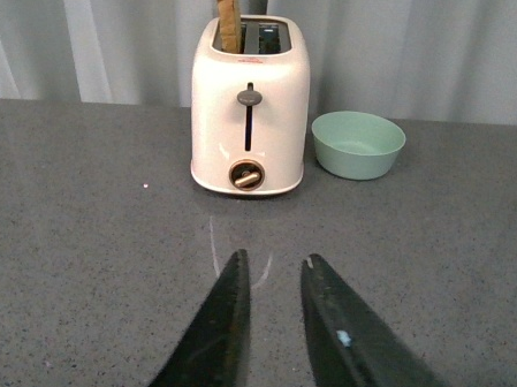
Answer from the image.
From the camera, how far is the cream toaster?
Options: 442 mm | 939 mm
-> 442 mm
